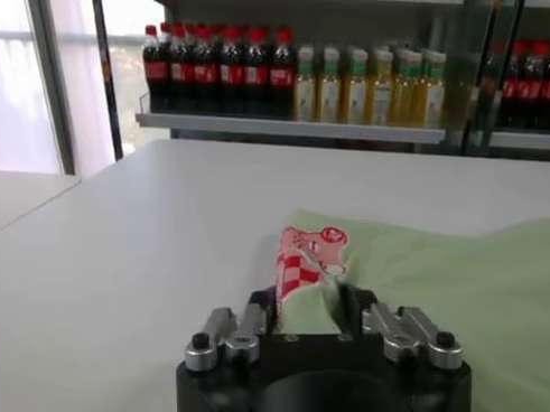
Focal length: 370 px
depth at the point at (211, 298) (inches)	9
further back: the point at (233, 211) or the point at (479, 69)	point at (479, 69)
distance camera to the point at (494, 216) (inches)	14
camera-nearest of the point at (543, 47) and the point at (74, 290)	point at (74, 290)
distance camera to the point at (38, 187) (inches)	15
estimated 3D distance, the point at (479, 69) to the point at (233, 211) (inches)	33
